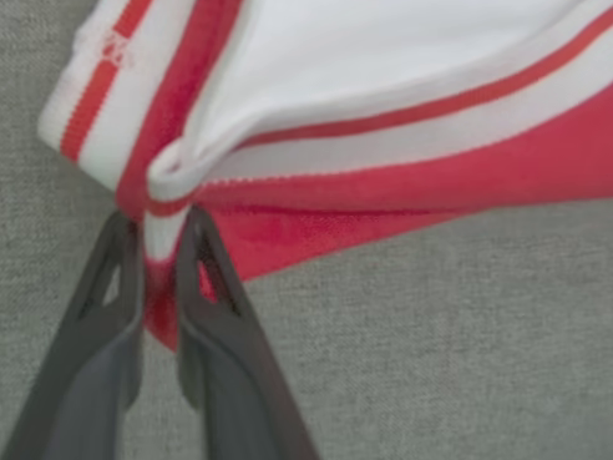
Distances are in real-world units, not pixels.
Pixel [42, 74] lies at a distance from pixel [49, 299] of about 5.1 centimetres.
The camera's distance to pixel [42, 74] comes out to 12.3 centimetres.
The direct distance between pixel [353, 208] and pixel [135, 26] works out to 6.4 centimetres.
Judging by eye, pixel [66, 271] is 12.9 centimetres from the camera.
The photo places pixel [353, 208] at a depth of 14.7 centimetres.
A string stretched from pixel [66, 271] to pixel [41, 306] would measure 1.0 centimetres.
